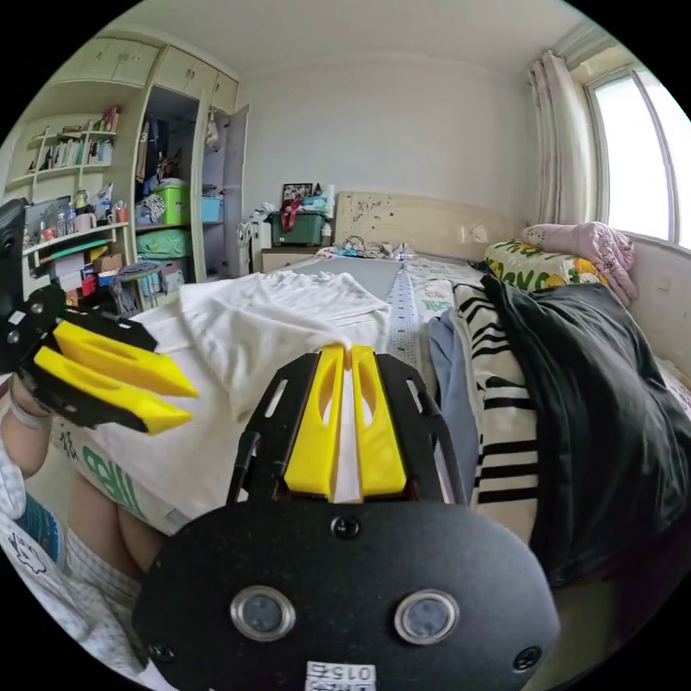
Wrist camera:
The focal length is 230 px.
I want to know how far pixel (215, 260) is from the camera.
260.4 centimetres
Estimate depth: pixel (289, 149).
194.9 centimetres
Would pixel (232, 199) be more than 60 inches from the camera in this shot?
Yes
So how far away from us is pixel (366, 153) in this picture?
187.7 centimetres
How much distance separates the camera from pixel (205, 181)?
199.0 centimetres
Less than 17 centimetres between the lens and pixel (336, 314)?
No
